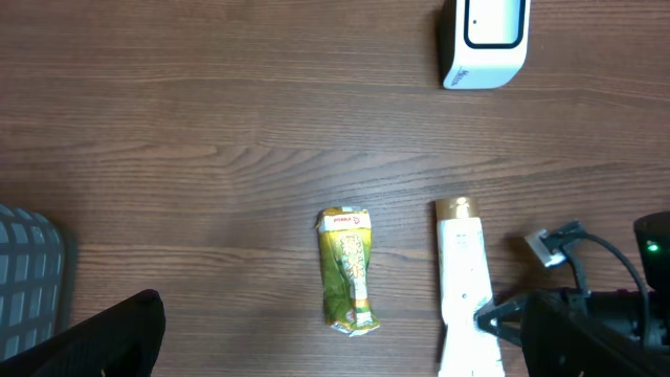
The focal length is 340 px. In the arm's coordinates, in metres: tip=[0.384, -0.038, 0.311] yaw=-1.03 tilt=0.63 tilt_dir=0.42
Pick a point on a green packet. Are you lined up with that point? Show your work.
Green packet: pixel (345, 228)
Spot straight below the gripper: (311, 261)
Offset right in the image ≈ 0.036 m
Offset up in the image ≈ 0.038 m
Image right, in the arm's axes = (cos(yaw), sin(yaw)) = (cos(-1.03), sin(-1.03)) = (0.515, -0.857)
Image up, in the arm's axes = (-sin(yaw), cos(yaw)) = (0.857, 0.515)
Move = offset right × image right + offset up × image up = 0.036 × (0.515, -0.857) + 0.038 × (0.857, 0.515) = (0.051, -0.011) m
Goal = tip + move = (0.384, -0.038) + (0.051, -0.011) = (0.435, -0.049) m
Distance to move = √(0.051² + (-0.011)²) = 0.052 m
Lined up (within 0.02 m)? 0.052 ≥ 0.02, so no
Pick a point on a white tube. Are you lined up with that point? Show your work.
White tube: pixel (471, 351)
Spot straight below the gripper: (311, 261)
Offset right in the image ≈ 0.179 m
Offset up in the image ≈ -0.096 m
Image right, in the arm's axes = (cos(yaw), sin(yaw)) = (cos(-1.03), sin(-1.03)) = (0.515, -0.857)
Image up, in the arm's axes = (-sin(yaw), cos(yaw)) = (0.857, 0.515)
Move = offset right × image right + offset up × image up = 0.179 × (0.515, -0.857) + (-0.096) × (0.857, 0.515) = (0.010, -0.203) m
Goal = tip + move = (0.384, -0.038) + (0.010, -0.203) = (0.394, -0.241) m
Distance to move = √(0.010² + (-0.203)²) = 0.203 m
Lined up (within 0.02 m)? 0.203 ≥ 0.02, so no
